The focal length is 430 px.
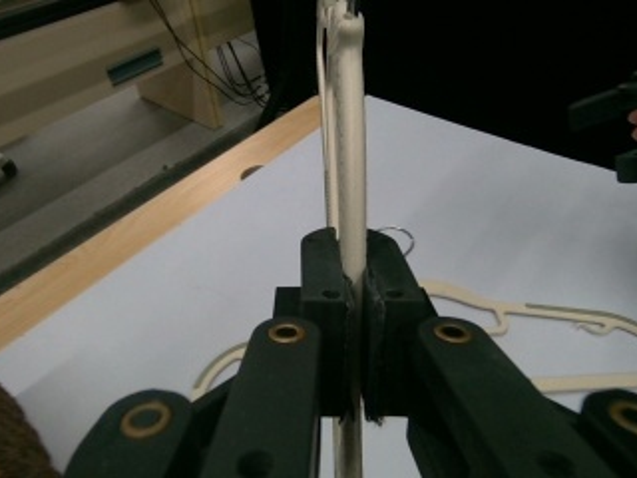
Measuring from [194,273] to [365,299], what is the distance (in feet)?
1.31

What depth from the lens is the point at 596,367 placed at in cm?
36.8

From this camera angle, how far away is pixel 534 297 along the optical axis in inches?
16.63

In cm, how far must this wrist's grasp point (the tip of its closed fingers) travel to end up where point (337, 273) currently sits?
2.4

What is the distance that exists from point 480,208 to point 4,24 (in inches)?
39.10

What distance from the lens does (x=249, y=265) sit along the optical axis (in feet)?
1.53

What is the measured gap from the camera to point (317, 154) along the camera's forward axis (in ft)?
2.00

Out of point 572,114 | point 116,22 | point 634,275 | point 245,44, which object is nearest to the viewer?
point 572,114

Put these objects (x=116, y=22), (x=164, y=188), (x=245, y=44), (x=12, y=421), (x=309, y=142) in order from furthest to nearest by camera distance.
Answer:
1. (x=245, y=44)
2. (x=164, y=188)
3. (x=116, y=22)
4. (x=309, y=142)
5. (x=12, y=421)

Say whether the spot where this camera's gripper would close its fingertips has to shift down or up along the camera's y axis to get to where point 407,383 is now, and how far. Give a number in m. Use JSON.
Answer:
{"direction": "down", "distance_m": 0.020}

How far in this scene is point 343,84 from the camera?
0.277 feet

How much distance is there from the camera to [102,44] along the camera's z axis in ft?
4.34

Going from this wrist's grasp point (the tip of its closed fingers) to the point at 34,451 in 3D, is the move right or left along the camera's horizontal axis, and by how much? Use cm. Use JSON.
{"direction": "left", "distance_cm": 20.6}

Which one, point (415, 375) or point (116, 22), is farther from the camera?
point (116, 22)

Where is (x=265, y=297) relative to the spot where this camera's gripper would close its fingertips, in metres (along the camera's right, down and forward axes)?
(-0.059, 0.053, 0.321)

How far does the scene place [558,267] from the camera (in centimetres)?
44.7

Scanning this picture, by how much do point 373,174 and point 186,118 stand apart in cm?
155.8

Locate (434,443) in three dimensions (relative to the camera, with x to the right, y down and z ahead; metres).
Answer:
(0.019, 0.033, 0.070)

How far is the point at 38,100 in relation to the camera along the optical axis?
49.47 inches

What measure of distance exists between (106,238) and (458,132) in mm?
506

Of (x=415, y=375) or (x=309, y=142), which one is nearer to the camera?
(x=415, y=375)

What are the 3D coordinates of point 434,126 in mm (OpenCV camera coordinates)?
(173, -168, 649)

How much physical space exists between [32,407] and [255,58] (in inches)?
75.80

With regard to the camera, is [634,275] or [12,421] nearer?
[12,421]

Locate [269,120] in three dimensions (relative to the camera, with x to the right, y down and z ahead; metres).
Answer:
(-0.187, -0.451, 1.631)

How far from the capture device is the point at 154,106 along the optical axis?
6.565ft

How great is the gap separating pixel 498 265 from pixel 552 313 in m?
0.07
